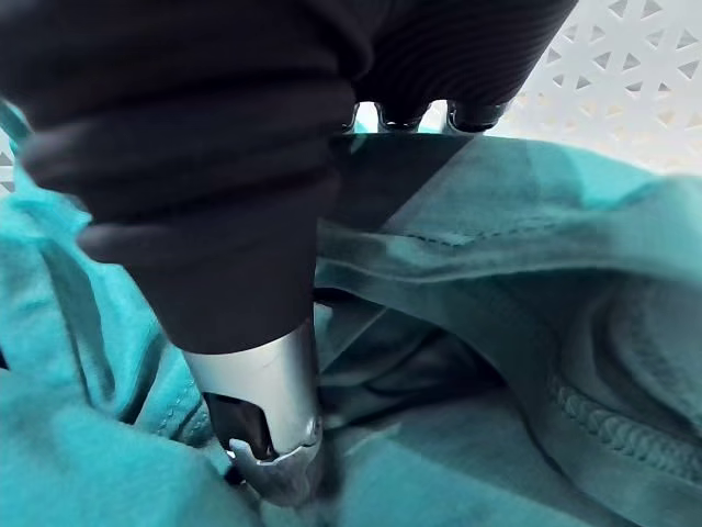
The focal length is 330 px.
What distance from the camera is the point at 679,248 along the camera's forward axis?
2.50 inches

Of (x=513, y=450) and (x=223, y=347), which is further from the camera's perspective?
(x=513, y=450)

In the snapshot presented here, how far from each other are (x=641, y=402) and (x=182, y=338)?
0.320 ft

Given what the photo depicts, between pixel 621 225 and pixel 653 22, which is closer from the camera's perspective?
pixel 621 225

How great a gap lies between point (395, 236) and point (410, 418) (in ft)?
0.18

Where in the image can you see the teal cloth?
[550,328]

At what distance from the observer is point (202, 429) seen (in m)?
0.10

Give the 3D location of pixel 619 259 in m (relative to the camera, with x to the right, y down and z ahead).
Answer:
(0.057, -0.003, 0.069)

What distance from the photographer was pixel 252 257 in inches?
2.16

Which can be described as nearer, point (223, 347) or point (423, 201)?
point (223, 347)

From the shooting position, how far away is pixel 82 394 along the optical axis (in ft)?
0.31

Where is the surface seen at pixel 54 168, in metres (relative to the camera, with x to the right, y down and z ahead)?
(-0.038, -0.014, 0.043)

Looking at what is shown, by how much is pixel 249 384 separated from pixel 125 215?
36mm

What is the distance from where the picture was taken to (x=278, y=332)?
0.06 m

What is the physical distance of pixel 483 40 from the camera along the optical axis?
2.57 inches

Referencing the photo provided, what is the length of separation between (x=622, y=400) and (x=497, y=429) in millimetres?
30

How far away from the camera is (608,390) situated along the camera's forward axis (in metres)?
0.08

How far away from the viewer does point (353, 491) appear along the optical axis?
9.2 cm
